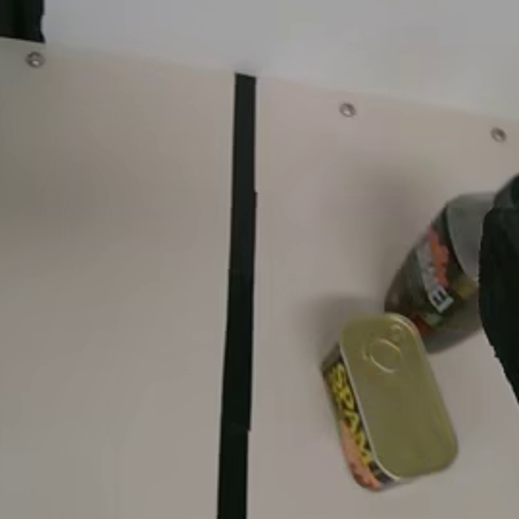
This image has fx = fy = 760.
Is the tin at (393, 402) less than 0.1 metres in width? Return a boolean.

true

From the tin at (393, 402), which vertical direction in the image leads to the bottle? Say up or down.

up

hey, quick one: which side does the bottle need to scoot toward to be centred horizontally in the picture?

left

